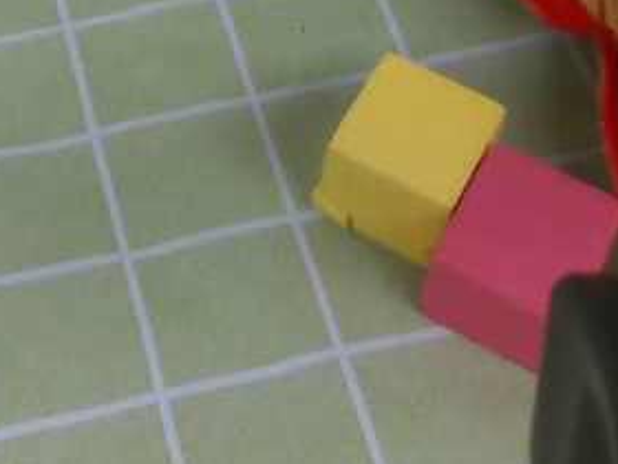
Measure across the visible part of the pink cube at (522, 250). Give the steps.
True size ≈ 4.8 cm
Opposite edges: (477, 341), (561, 173)
Apparent size = √((561 - 477)² + (341 - 173)²) = 188 px
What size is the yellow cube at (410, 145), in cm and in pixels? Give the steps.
True size ≈ 4.7 cm
Opposite edges: (367, 233), (445, 77)
Apparent size = √((445 - 367)² + (233 - 77)²) = 174 px
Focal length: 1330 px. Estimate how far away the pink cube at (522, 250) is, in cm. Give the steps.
Depth = focal length · true size / apparent size = 1330 · 4.8 / 188 = 34.0 cm
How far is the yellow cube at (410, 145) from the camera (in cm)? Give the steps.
Depth = focal length · true size / apparent size = 1330 · 4.7 / 174 = 35.9 cm
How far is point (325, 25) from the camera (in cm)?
40.7
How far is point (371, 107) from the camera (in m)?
0.349
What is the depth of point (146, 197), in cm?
37.7
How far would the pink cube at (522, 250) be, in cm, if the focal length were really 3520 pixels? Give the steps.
Depth = focal length · true size / apparent size = 3520 · 4.8 / 188 = 89.9 cm
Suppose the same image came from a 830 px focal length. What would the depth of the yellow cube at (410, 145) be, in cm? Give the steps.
Depth = focal length · true size / apparent size = 830 · 4.7 / 174 = 22.4 cm
